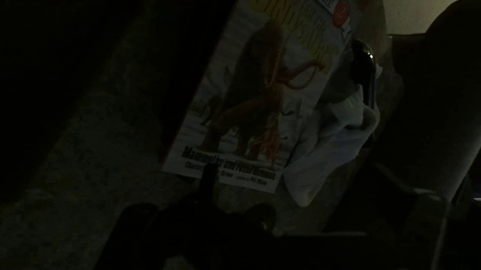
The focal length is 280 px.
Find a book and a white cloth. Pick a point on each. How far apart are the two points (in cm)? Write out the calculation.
Book: at (284, 38), depth ≈ 24.9 cm
White cloth: at (333, 140), depth ≈ 36.5 cm
Difference in the image plane ≈ 12.4 cm
Depth difference = 36.5 − 24.9 = 11.6 cm
Total distance = √(difference in the image plane² + depth difference²) = √(12.4² + 11.6²) = 17.0 cm
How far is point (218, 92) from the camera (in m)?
0.225
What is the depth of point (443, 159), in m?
0.582
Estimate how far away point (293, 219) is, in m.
0.492
